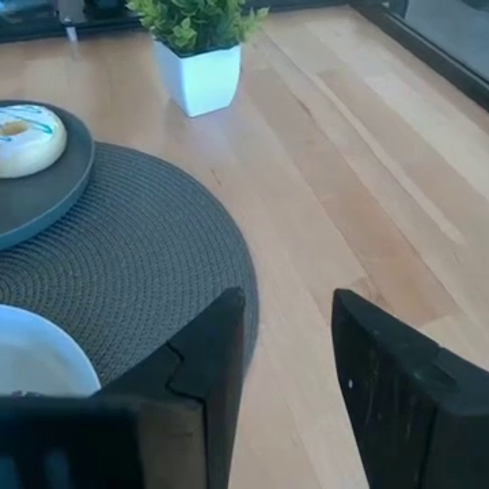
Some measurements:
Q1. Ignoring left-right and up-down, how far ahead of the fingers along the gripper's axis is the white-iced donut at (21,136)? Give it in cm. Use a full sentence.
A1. The white-iced donut at (21,136) lies ahead of the gripper tips, along the gripper axis, by 28.4cm.

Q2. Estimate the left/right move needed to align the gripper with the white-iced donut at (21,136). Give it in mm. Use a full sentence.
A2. Laterally, the white-iced donut at (21,136) lies away from the gripper tips by 205mm to the left.

